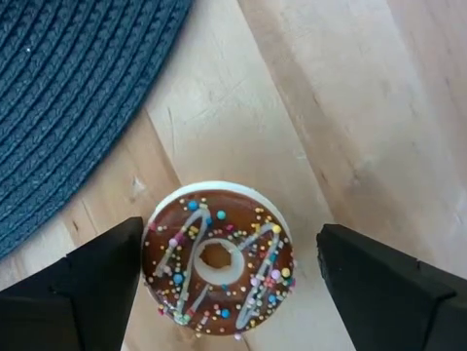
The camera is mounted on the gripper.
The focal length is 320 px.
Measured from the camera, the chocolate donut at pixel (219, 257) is 10.1 cm away.
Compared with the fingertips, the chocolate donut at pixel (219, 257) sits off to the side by 0.5 cm left.
